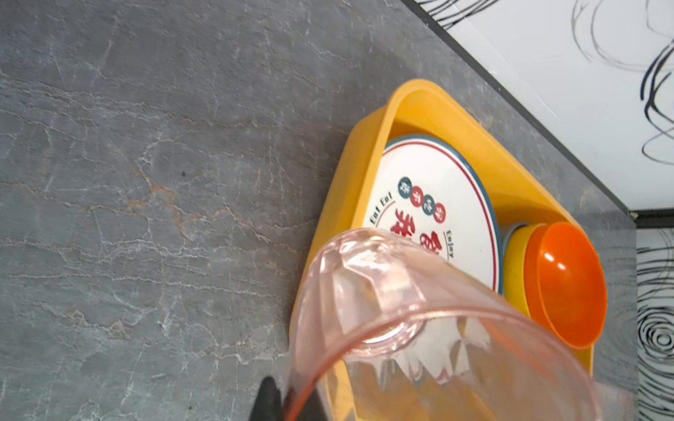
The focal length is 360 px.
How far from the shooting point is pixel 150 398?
0.215 metres

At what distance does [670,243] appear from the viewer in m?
0.791

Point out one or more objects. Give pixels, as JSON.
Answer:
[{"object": "translucent pink cup", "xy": [417, 333]}]

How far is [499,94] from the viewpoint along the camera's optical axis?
51.0 cm

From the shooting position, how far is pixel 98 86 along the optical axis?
0.205 meters

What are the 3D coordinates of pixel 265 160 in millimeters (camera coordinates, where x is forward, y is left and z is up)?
(276, 58, 37)

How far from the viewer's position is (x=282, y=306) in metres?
0.278

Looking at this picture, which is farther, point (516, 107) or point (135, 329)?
point (516, 107)

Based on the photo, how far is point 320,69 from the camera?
0.318m

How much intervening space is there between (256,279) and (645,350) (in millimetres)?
824

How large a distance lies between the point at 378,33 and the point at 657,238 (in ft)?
2.500

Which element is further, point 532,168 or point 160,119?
point 532,168

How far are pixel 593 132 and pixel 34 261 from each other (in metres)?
0.733

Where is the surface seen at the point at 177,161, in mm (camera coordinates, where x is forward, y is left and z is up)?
(234, 112, 32)

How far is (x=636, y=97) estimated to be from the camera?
53.9 cm

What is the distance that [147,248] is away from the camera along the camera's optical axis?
8.62 inches

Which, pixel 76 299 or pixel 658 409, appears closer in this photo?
pixel 76 299

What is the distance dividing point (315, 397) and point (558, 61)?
0.560 metres
